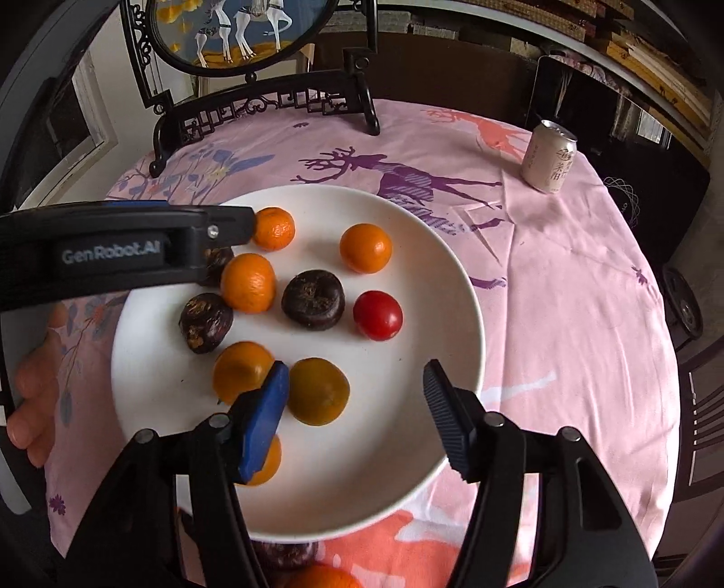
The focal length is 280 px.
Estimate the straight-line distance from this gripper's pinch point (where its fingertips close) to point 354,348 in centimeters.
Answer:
4.7

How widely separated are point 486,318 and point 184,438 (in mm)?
195

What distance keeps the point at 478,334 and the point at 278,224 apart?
0.527 feet

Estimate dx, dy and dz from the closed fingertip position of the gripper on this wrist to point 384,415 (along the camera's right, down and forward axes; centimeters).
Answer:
(1.4, 3.4, 2.2)

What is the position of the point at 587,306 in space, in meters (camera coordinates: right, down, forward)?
(0.207, 0.010, 0.189)

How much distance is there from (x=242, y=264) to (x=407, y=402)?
5.20 inches

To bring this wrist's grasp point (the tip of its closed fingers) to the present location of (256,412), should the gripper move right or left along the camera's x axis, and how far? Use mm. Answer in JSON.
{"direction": "left", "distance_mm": 33}

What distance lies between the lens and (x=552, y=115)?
2.062ft

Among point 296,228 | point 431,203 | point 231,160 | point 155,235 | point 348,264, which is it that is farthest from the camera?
point 231,160

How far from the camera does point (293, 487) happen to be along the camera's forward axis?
124mm

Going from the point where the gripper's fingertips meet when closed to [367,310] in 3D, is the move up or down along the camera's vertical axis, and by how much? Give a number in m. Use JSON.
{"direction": "up", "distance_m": 0.027}

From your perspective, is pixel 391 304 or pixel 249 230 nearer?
pixel 249 230

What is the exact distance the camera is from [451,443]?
0.076 m

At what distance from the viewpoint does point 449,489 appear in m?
0.128

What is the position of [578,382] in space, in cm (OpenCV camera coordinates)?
(16.7, 6.6, 15.4)

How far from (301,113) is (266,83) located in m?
0.104

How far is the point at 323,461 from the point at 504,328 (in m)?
0.153

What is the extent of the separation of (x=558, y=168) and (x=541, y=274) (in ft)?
0.551

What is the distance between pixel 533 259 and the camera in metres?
0.218

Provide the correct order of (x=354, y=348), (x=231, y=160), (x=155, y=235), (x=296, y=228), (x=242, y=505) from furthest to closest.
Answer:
(x=231, y=160) → (x=296, y=228) → (x=354, y=348) → (x=242, y=505) → (x=155, y=235)

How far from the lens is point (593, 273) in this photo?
207mm

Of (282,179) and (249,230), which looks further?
(282,179)

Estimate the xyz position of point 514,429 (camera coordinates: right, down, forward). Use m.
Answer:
(0.046, 0.039, 0.065)

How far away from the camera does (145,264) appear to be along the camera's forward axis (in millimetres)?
62

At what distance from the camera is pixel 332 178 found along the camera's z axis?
0.284 meters

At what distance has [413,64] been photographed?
0.734 meters

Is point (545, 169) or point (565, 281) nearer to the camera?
point (565, 281)
